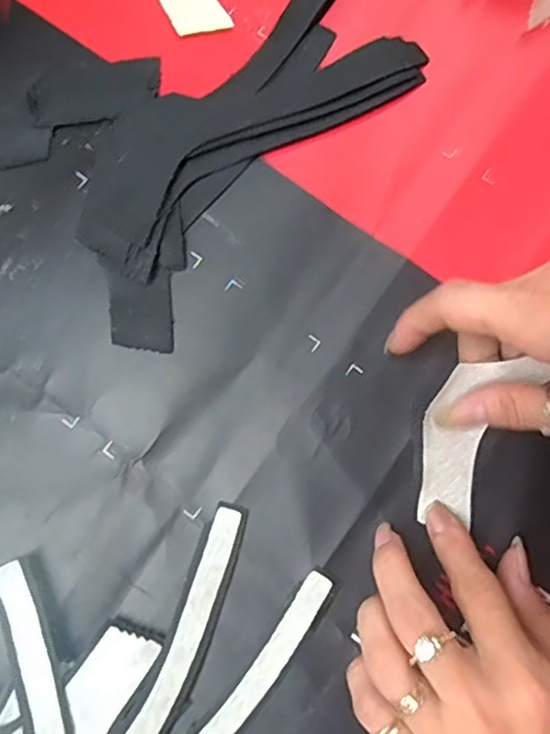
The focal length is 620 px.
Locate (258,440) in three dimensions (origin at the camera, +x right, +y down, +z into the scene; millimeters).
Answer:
(-7, 34, 292)

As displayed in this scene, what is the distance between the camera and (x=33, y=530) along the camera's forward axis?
0.280 metres

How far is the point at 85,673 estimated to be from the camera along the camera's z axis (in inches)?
10.42

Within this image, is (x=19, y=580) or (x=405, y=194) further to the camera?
(x=405, y=194)

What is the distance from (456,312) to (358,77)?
150mm

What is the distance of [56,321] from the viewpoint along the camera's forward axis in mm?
299

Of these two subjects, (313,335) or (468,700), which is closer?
(468,700)

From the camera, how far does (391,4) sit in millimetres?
325

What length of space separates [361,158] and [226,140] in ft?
0.224

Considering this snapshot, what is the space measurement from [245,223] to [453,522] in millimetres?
171

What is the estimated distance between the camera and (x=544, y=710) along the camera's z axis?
0.717 feet

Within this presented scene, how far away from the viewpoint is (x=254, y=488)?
28.8 cm

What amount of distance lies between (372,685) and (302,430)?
0.108 meters

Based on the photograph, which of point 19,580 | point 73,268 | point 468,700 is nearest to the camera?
point 468,700

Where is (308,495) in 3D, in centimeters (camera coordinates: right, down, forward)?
(1.6, 5.9, 28.6)

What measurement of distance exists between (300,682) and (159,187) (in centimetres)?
23.4

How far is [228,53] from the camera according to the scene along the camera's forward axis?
0.321 m

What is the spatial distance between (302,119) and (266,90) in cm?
2.5

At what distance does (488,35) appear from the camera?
327 mm

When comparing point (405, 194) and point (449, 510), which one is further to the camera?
point (405, 194)

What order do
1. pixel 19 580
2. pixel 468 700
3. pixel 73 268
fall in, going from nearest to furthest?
pixel 468 700, pixel 19 580, pixel 73 268

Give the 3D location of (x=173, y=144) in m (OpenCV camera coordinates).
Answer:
(-0.050, -0.110, 0.306)

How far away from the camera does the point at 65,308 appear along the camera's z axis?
0.981ft
